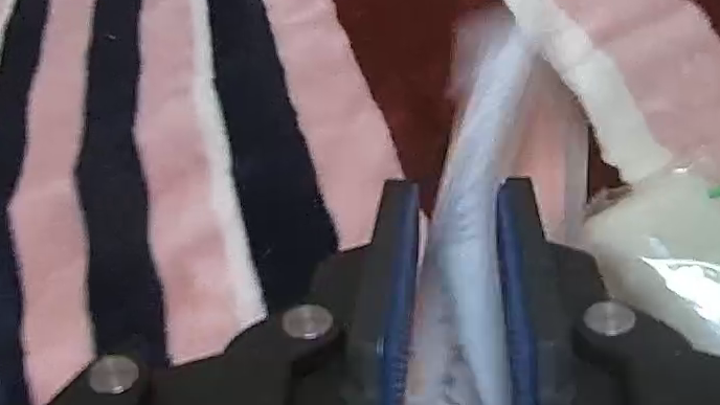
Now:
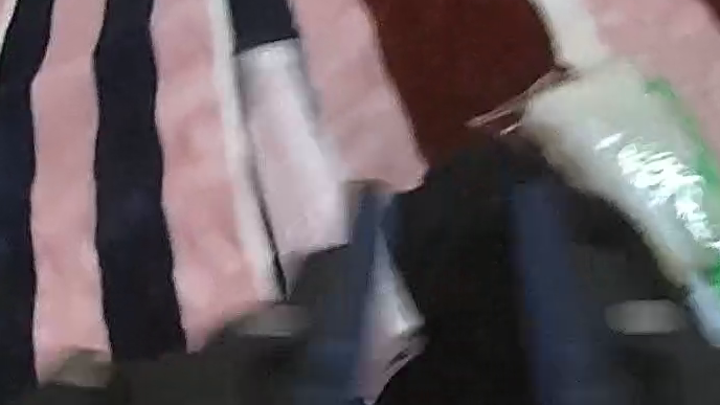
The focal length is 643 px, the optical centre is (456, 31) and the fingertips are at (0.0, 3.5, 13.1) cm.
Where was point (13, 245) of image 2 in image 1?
[9, 391]
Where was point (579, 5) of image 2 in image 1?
[620, 92]
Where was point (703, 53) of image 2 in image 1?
out of view
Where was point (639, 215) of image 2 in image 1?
[708, 341]
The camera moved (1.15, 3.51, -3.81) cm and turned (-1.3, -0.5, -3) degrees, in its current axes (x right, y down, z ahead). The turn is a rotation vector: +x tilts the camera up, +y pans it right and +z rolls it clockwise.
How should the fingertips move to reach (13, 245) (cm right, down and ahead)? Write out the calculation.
Same point in image 1: (9, 391)
Lens distortion: too large to triangulate
Estimated depth: about 21.6 cm
Right of the camera: about -19.0 cm
Down from the camera: about 9.2 cm
From the fingertips = (right, down, depth) - fingertips = (-19.0, 9.2, 21.6) - (0.0, 3.5, 13.1) = (-19.0, 5.7, 8.5) cm
Would closing now pinch that exact spot? no
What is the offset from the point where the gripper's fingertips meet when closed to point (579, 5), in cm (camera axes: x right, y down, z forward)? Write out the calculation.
Same point in image 1: (620, 92)
Lens distortion: small
With the camera's turn undone = (620, 92) rotated by (1.3, 0.5, 3) degrees = (623, 86)
Parallax in y = 86 - 5 = 81 px
Pixels from centre = 86 - 31 = 55 px
Depth = (focal length * move down - pixels from centre * move ahead) / parallax = (643 * 3.51 - 55 * (-3.81)) / 81 = (2256.93 - (-209.55)) / 81 = 2466.48 / 81 = 30.5 cm
Right of the camera = (x - centre x) * depth / focal length = (579 - 456) * 30.5 / 643 = 5.8 cm
Down from the camera = (y - centre y) * depth / focal length = (5 - 31) * 30.5 / 643 = -1.2 cm
From the fingertips = (right, down, depth) - fingertips = (5.8, -1.2, 30.5) - (0.0, 3.5, 13.1) = (5.8, -4.7, 17.4) cm
Would closing now pinch that exact spot? no
